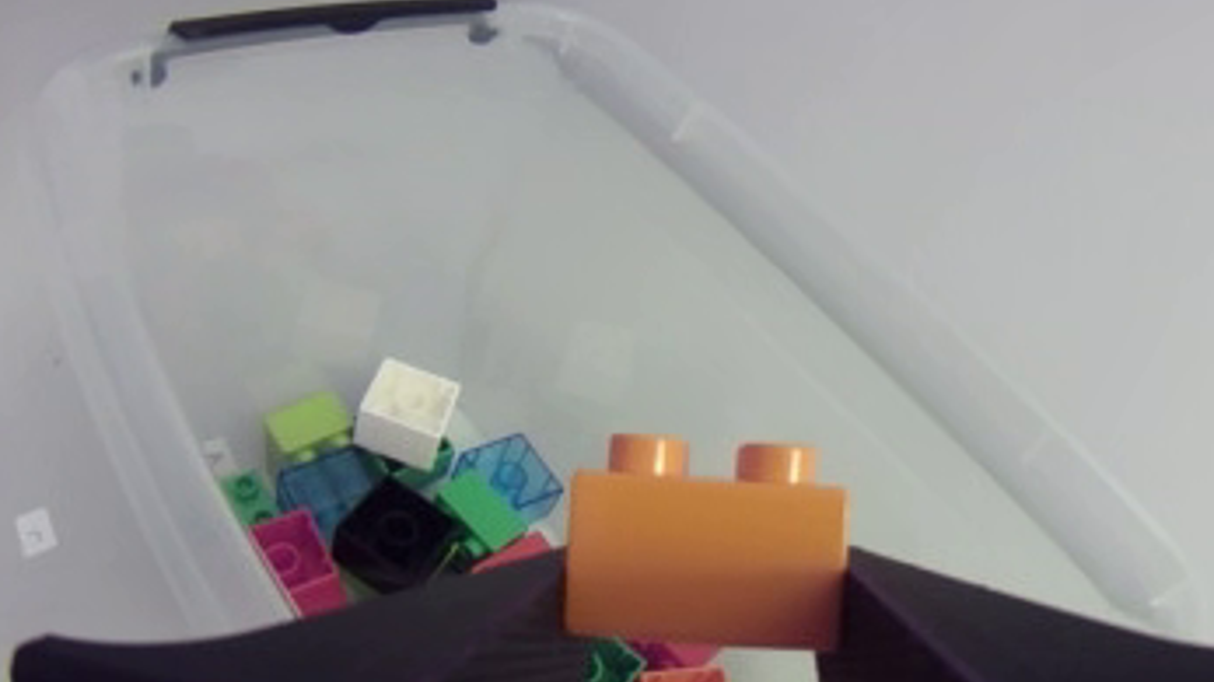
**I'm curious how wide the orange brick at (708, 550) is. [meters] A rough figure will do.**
About 0.02 meters, judging by the image.

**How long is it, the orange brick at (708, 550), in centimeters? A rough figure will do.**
About 3 centimeters.

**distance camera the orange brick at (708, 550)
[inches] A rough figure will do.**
About 3 inches from the camera.

